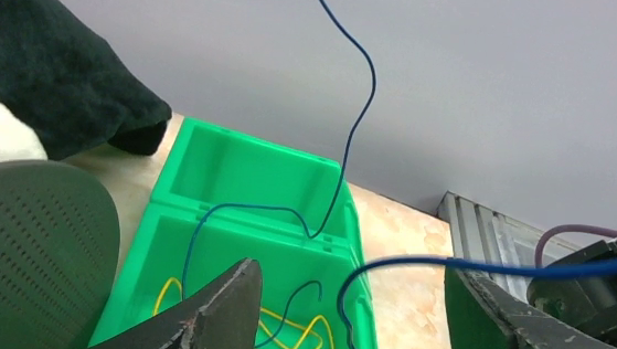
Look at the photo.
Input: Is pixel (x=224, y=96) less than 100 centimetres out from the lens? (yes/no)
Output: yes
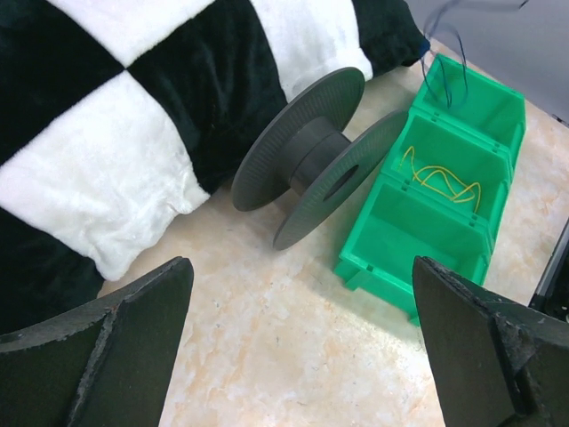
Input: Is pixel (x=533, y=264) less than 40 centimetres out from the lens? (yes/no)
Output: no
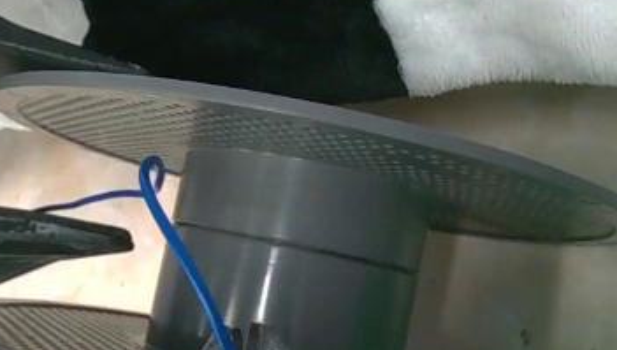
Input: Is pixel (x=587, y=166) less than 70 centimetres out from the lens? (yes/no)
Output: yes
